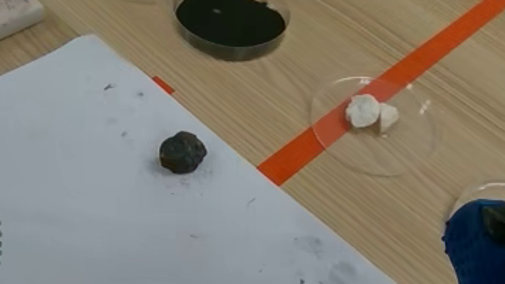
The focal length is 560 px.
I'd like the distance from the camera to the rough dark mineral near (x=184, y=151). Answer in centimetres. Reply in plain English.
That's 33.4 cm.

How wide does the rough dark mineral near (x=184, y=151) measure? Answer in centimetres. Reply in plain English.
It's about 2.6 cm across.

